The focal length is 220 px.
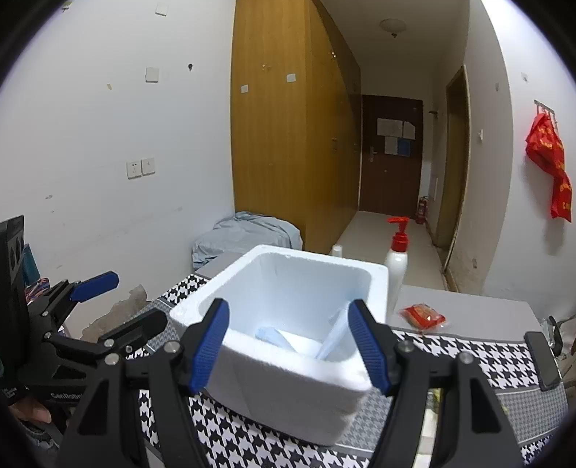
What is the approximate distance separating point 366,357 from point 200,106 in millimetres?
1521

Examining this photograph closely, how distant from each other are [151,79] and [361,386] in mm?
1392

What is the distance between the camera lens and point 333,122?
1.803m

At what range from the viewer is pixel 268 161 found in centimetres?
145.8

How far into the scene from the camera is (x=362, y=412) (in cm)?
20.7

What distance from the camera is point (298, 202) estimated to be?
147.0 cm

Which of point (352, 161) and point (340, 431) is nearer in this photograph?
point (340, 431)

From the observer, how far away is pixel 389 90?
2.825 m

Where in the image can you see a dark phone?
(542,361)

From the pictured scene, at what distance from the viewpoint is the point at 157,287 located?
1129 millimetres

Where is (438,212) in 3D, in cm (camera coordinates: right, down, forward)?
(191.7, -29.7, 238.2)

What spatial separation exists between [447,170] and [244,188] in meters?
2.259

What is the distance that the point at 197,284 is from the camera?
497 millimetres

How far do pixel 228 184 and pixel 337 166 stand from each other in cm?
111.8

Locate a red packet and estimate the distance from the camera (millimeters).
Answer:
(423, 317), 336 millimeters

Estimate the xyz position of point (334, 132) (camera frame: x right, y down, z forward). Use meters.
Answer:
(0.426, -0.930, 1.869)

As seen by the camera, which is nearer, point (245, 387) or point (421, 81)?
point (245, 387)

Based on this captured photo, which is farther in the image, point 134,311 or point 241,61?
point 241,61

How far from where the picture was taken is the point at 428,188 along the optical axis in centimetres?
309.4
